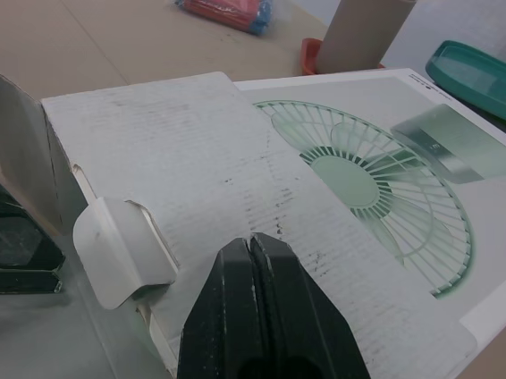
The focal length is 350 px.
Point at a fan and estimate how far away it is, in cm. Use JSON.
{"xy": [408, 206], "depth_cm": 13.8}
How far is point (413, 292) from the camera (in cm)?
10.9
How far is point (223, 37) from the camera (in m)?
0.404
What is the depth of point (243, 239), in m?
0.103
